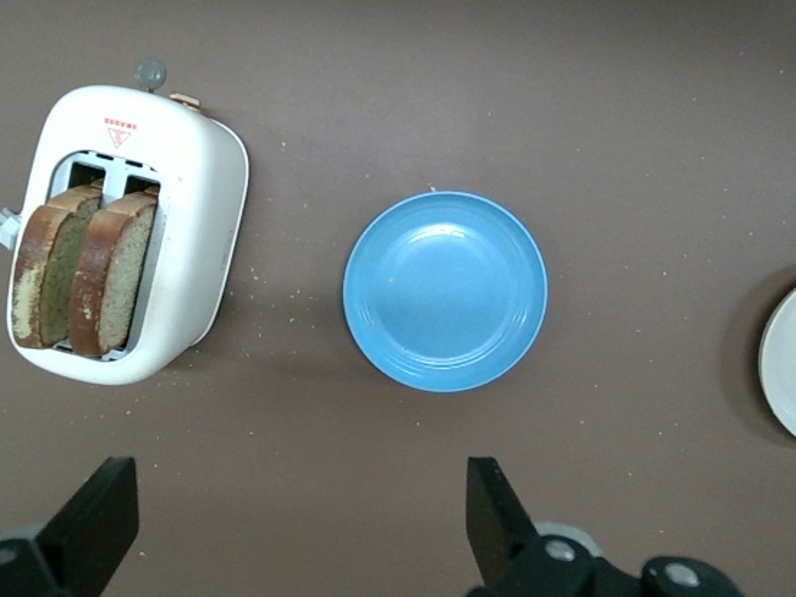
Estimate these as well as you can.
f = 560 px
Would a person facing the camera need to reach to their right to get the white toaster?
=> Yes.
If the camera rolled a half turn around its lens axis, which side of the image would the white toaster be on, right or left?
=> Right.
